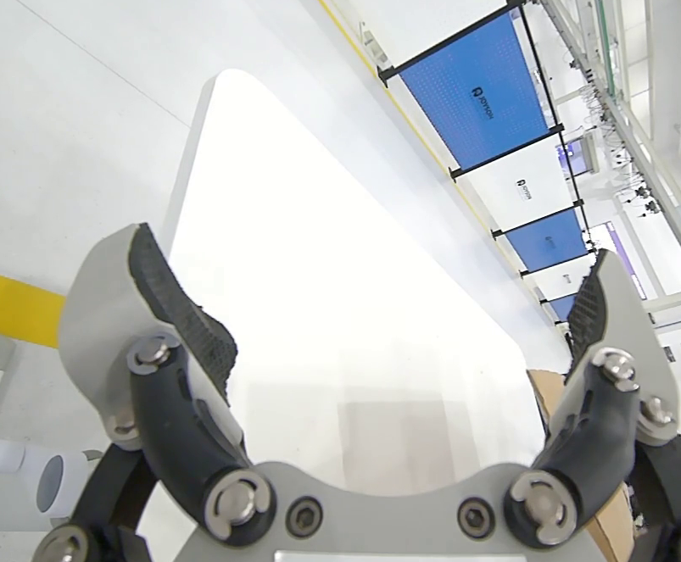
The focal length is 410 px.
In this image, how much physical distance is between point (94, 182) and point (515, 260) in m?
5.136

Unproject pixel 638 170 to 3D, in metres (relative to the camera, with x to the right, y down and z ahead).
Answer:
(4.533, -1.651, 5.512)

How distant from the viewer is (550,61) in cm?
561.0

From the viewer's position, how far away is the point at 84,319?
87 mm

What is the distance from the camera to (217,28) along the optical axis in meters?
1.441

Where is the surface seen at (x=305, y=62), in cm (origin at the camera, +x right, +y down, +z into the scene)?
(-18.1, -108.9, 194.7)

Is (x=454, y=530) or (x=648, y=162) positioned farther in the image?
(x=648, y=162)

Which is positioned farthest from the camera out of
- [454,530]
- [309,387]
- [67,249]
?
[67,249]

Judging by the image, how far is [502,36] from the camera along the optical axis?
2.602 m

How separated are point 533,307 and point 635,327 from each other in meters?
6.118

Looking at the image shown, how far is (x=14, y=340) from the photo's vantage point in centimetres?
70.8

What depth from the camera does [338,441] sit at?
301 millimetres

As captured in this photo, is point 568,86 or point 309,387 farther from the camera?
point 568,86

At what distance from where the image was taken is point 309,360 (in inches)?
11.76

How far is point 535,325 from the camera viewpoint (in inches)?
212.85

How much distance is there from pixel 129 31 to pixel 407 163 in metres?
2.060

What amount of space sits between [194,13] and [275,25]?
0.543m

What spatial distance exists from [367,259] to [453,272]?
2686 mm

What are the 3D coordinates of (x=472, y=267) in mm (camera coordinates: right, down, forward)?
(1165, -114, 3498)

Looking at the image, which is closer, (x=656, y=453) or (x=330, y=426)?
(x=656, y=453)

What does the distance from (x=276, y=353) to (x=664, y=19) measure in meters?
7.295

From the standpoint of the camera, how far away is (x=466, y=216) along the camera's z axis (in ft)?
12.709

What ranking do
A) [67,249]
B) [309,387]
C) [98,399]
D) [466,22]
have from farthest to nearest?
[466,22]
[67,249]
[309,387]
[98,399]
